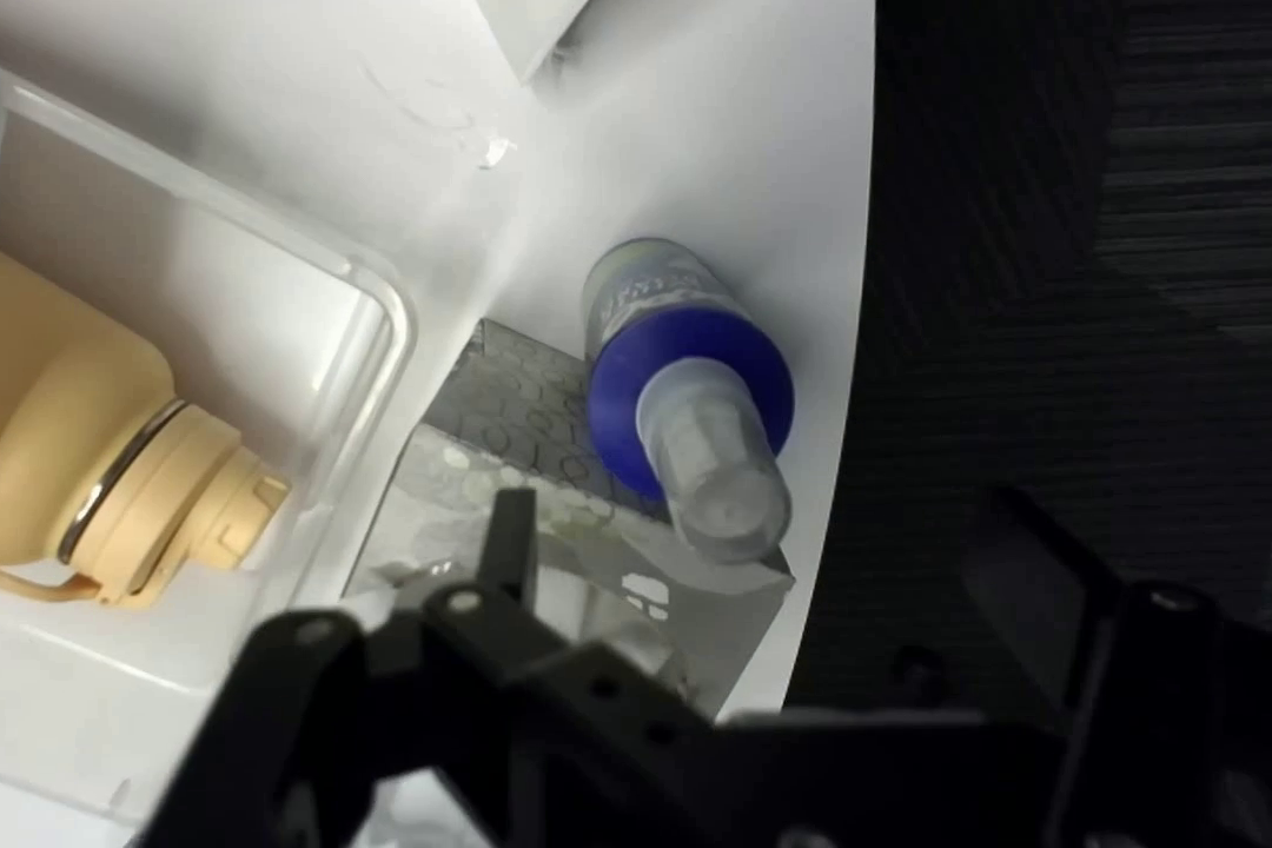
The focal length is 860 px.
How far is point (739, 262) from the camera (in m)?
0.339
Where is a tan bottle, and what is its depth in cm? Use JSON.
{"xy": [98, 478], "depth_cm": 27.3}
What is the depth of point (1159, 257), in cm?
107.3
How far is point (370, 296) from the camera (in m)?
0.338
